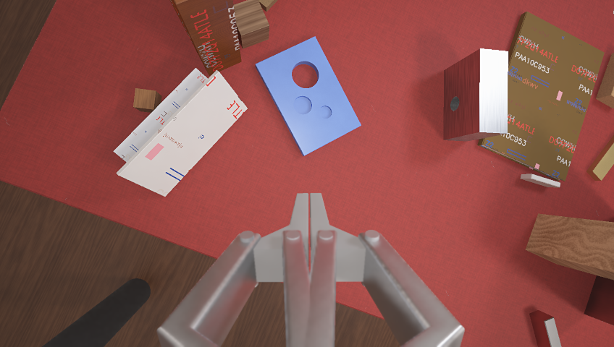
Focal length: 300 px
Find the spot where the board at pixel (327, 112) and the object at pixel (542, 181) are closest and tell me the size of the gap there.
26.4cm
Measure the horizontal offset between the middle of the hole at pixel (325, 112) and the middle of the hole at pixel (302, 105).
3.2cm
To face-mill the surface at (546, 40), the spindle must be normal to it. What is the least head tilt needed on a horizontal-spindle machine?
90°
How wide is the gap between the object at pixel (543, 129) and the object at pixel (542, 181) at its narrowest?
0.8cm
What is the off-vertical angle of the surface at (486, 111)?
90°
